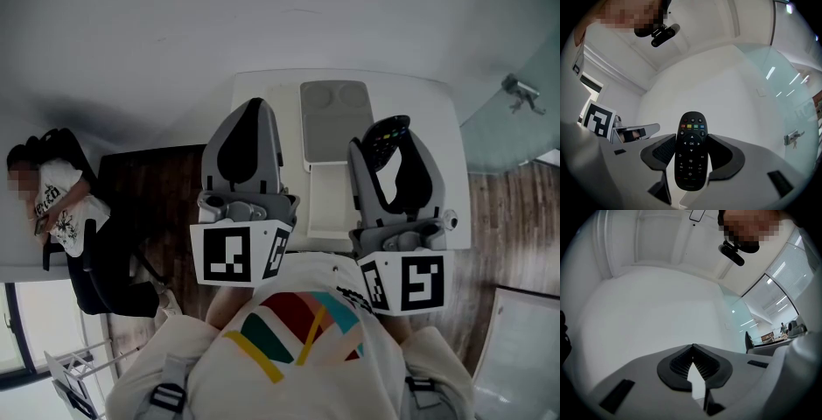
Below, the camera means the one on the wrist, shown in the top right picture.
How far off is the surface at (642, 81) from whoever took this picture (inches)? No need to be exact. Tell me briefly. Looks like 56 inches.
Is it the case that the surface at (729, 67) is closer to the camera than the surface at (669, 69)? Yes or no? yes
The surface at (728, 63) is how far from the camera (inches)? No need to be exact. Tell me briefly. 26 inches from the camera.
